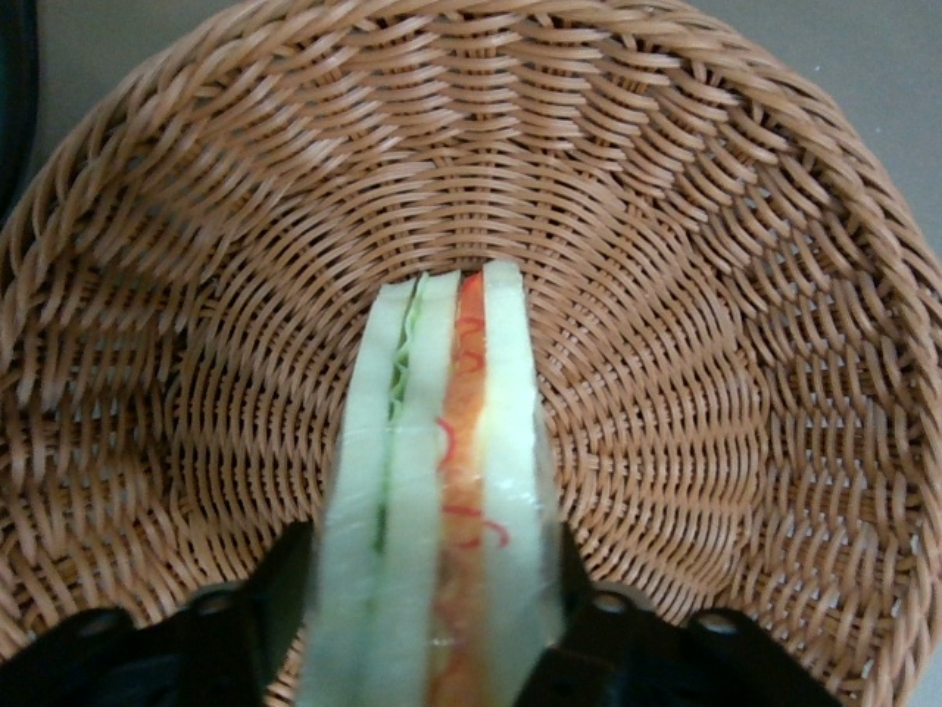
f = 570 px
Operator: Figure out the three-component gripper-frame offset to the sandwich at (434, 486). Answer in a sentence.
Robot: To bring the fingertips to the sandwich at (434, 486), the gripper must move 0.2 cm right, 2.6 cm up and 2.1 cm back.
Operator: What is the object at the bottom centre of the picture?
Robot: It is a wrapped sandwich with green and orange fillings.
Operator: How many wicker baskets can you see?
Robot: Just one.
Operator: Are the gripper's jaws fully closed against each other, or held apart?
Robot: Held apart, partly open.
